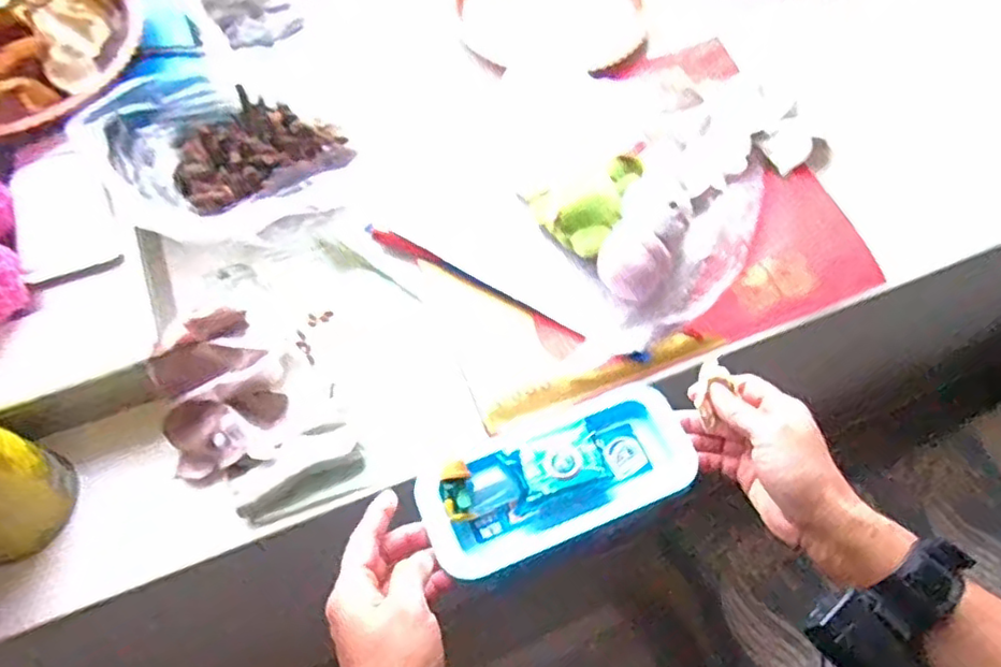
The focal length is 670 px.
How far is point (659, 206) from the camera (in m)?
0.65
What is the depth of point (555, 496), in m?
0.43
